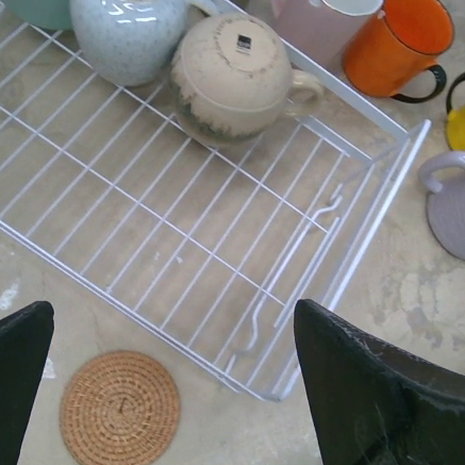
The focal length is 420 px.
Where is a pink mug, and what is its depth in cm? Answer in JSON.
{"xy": [321, 13], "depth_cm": 38.3}
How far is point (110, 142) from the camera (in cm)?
40.8
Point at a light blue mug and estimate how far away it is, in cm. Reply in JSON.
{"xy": [39, 2], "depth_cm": 35.7}
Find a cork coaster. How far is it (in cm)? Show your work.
Position in the image: (120, 409)
Endpoints: (61, 412), (179, 412)
Size in pixels = 179 - 61 = 118 px
Physical size ~ 9.8 cm
Depth = focal length * physical size / size in pixels = 420 * 9.8 / 118 = 34.9 cm
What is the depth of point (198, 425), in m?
0.363
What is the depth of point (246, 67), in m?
0.307
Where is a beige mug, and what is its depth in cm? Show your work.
Position in the image: (234, 79)
Endpoints: (212, 17), (263, 131)
Size in pixels = sqrt((263 - 212)**2 + (131 - 17)**2) = 125 px
Physical size ~ 9.5 cm
Depth = focal length * physical size / size in pixels = 420 * 9.5 / 125 = 31.9 cm
